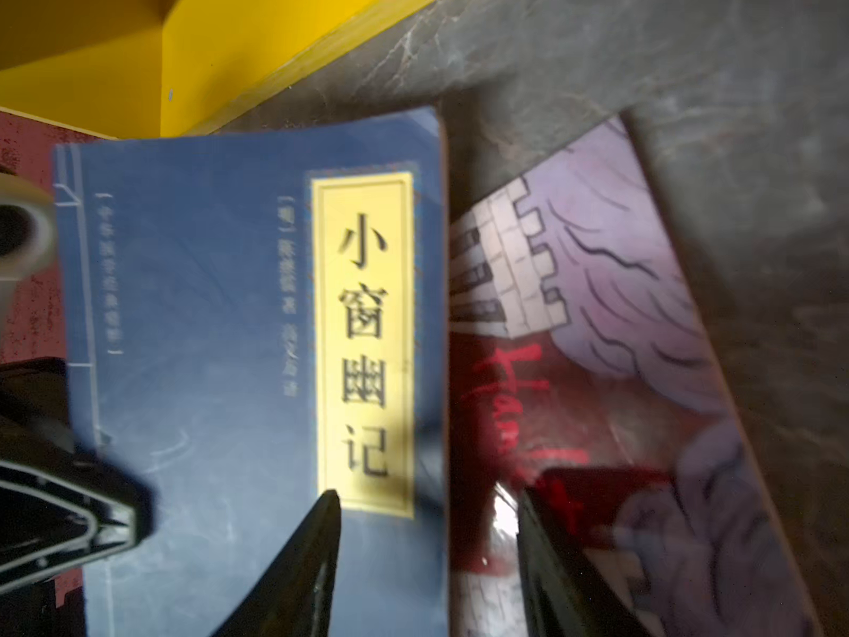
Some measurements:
> State the lateral offset of the yellow label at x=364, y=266 with respect to the gripper tips.
16 mm left
> How do I reposition the tool tip sideways and up or down so it's aimed at the navy book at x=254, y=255?
50 mm left / 52 mm up
> Does the TCP fall short of the navy book after 31 mm along its heading? True or false?
True
> How far ahead of your fingertips is the yellow label, counting only the way the gripper faces?
35 mm
